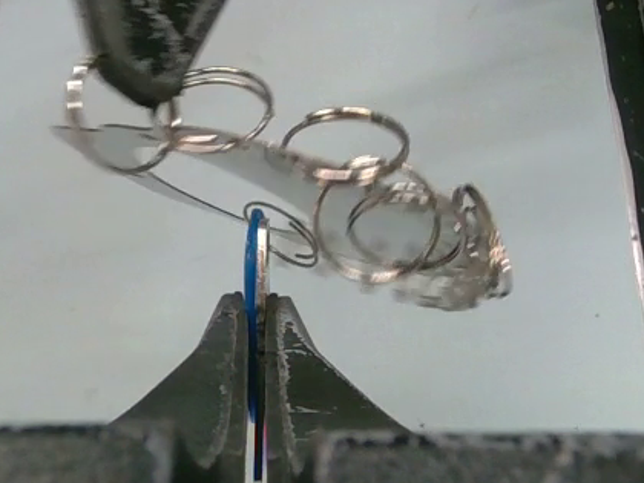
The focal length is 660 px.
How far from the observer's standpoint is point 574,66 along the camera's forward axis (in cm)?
44.9

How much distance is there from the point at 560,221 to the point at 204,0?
13.60 inches

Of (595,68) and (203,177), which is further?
(203,177)

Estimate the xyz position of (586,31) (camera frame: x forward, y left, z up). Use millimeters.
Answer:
(453, -176, 141)

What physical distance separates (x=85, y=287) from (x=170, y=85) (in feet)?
1.722

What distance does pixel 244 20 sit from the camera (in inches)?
24.08

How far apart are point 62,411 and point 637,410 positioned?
448mm

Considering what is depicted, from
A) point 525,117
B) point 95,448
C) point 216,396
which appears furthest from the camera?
point 525,117

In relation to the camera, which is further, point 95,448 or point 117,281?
point 117,281

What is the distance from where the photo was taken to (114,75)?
11.7cm

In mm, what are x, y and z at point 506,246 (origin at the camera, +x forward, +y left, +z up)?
(432, -117, -3)

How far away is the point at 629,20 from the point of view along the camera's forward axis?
44.2cm

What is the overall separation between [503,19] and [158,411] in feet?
1.529

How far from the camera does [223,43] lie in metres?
0.617

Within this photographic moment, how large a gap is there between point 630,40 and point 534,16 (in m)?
0.068

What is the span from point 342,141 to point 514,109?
5.07 inches

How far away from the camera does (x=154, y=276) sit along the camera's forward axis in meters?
0.565

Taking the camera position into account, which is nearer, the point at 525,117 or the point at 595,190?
the point at 595,190

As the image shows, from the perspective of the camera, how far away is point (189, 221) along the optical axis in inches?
22.27

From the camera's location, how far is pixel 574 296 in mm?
404

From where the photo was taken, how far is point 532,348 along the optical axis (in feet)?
1.330

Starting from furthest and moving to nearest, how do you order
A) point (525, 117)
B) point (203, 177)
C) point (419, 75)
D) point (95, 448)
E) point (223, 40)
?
point (223, 40) → point (203, 177) → point (419, 75) → point (525, 117) → point (95, 448)

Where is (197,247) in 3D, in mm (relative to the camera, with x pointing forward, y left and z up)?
(552, 107, -5)
